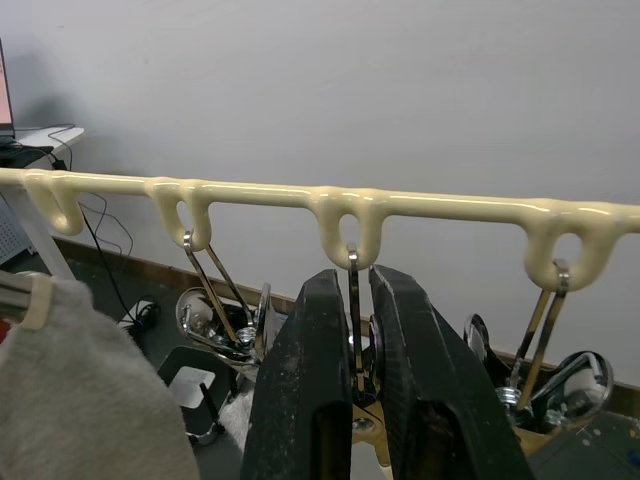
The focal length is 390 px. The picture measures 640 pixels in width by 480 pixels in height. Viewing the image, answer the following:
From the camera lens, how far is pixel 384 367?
76 mm

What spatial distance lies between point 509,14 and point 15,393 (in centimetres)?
74.1

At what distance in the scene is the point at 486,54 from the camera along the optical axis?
64.5 cm

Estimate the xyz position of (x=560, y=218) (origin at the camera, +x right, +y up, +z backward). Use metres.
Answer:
(0.062, 0.005, -0.101)

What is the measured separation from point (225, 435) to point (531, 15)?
1.045 meters

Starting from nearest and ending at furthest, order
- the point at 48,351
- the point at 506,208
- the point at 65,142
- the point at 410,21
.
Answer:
the point at 506,208 → the point at 48,351 → the point at 410,21 → the point at 65,142

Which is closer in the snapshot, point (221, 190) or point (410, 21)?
point (221, 190)

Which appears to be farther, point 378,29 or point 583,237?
point 378,29

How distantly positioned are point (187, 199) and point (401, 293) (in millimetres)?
78

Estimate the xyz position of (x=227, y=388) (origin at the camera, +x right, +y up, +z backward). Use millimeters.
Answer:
(-245, -391, -1002)

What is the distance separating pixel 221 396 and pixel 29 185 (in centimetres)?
96.5

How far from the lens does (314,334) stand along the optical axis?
0.070 m

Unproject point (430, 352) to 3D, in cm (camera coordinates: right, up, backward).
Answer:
(1.8, -1.9, -6.5)

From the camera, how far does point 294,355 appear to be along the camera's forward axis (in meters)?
0.066

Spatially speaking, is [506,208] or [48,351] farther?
[48,351]

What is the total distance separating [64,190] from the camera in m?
0.136

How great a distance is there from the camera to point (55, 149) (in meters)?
0.934

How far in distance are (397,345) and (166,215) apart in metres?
0.095

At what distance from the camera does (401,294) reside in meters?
0.080

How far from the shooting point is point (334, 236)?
0.378 feet

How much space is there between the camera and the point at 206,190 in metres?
0.123

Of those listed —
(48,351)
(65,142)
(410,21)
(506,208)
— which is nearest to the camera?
(506,208)
